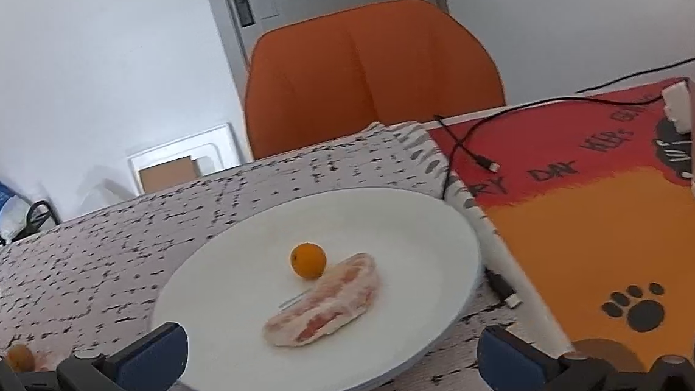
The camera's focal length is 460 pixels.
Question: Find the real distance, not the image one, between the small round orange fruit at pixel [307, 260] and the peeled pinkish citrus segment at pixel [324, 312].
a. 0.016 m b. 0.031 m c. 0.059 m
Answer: c. 0.059 m

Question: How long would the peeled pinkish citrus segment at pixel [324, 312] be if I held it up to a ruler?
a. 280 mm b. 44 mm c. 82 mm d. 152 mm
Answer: c. 82 mm

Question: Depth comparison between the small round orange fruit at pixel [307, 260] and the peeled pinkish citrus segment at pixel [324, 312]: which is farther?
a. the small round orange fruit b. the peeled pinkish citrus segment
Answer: a. the small round orange fruit

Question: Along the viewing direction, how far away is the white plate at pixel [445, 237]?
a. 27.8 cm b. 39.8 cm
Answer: a. 27.8 cm

